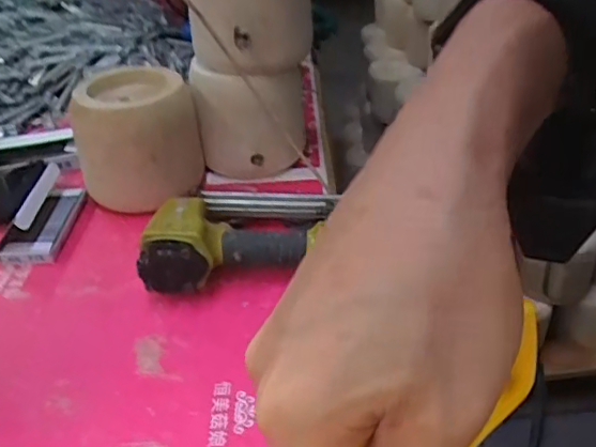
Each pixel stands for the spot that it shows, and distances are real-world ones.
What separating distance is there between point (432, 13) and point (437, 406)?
1178 millimetres

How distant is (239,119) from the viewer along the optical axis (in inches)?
26.93

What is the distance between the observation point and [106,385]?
0.49m

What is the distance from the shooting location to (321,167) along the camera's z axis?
761 millimetres

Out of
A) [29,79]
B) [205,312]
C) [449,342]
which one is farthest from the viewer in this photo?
[29,79]

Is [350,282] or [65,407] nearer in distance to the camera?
[350,282]

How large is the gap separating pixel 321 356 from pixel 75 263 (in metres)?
0.54

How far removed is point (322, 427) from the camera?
146mm

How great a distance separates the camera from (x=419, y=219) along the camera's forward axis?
0.489 feet

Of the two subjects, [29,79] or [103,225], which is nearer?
[103,225]

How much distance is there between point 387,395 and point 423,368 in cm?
1.0

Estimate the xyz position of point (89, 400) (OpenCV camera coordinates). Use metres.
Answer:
(-0.164, 0.139, 0.474)

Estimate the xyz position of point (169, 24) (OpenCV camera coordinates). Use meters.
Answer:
(-0.254, -0.395, 1.195)

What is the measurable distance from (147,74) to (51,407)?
0.39 m

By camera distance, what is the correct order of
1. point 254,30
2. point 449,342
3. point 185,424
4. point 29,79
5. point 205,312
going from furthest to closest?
1. point 29,79
2. point 254,30
3. point 205,312
4. point 185,424
5. point 449,342

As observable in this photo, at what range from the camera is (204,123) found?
2.405 feet

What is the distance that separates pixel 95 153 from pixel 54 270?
13.0 cm

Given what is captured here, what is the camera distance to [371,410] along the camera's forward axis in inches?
5.65

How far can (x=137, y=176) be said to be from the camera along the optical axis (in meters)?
0.67

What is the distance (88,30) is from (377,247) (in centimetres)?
104.9

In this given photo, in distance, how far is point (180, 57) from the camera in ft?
3.49

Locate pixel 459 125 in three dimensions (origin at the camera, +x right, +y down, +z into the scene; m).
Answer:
(0.042, -0.026, 0.157)

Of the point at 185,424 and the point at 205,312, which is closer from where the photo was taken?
the point at 185,424
